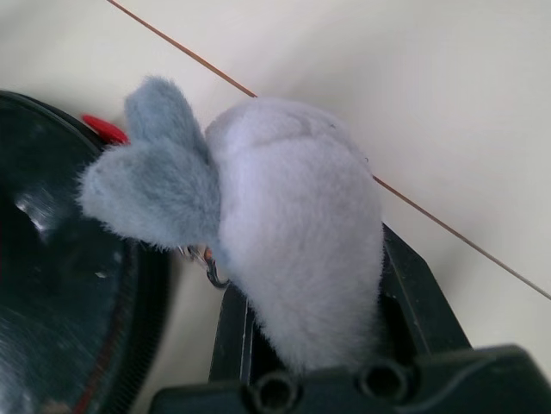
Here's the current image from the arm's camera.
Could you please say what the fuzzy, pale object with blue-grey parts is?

A plush toy

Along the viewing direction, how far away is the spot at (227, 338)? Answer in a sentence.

The distance from the camera to the spot at (227, 338) is 62 mm.

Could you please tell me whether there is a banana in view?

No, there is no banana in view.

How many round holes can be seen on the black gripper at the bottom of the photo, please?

Two

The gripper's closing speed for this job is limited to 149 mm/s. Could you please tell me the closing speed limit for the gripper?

149 mm/s

